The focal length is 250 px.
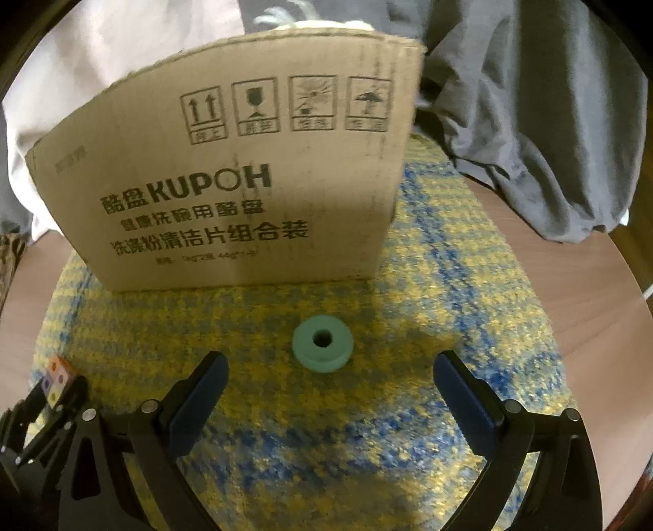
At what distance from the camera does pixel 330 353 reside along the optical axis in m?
0.133

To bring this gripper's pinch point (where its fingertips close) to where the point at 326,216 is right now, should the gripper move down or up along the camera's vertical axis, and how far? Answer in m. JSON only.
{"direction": "up", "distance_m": 0.069}

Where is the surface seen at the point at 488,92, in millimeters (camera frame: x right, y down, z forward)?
(214, -255, 217)

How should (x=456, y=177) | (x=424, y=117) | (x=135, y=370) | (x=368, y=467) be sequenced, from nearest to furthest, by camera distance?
(x=368, y=467)
(x=135, y=370)
(x=456, y=177)
(x=424, y=117)

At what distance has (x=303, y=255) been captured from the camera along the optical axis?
0.148 m

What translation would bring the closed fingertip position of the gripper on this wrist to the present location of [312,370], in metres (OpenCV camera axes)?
(-0.011, 0.015, 0.010)

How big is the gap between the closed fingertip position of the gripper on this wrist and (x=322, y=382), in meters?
0.022

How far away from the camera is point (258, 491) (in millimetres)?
95

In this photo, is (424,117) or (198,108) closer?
(198,108)

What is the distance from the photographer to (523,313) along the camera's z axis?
0.524 ft

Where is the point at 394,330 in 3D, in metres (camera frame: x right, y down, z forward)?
(0.041, 0.031, 0.155)

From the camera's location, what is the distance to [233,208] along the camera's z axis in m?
0.113

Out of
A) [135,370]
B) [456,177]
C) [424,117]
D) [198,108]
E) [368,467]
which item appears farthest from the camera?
[424,117]

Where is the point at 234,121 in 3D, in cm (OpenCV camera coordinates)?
(-3.7, -6.1, 7.8)

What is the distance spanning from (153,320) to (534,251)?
1.215ft

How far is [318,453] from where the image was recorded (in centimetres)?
11.1

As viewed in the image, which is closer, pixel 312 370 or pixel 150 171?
pixel 150 171

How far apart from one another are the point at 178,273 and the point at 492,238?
0.894 feet

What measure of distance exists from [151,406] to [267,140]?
0.107m

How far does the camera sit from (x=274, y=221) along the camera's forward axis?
0.124 meters

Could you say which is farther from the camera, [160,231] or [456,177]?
[456,177]

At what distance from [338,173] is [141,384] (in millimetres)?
176

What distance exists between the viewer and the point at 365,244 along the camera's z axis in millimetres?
144

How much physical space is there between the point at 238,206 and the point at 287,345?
3.35 inches

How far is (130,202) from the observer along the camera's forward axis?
0.097 metres

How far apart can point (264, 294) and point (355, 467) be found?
123mm

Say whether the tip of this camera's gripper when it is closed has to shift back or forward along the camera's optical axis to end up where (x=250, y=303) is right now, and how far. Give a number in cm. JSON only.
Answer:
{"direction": "forward", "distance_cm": 3.6}
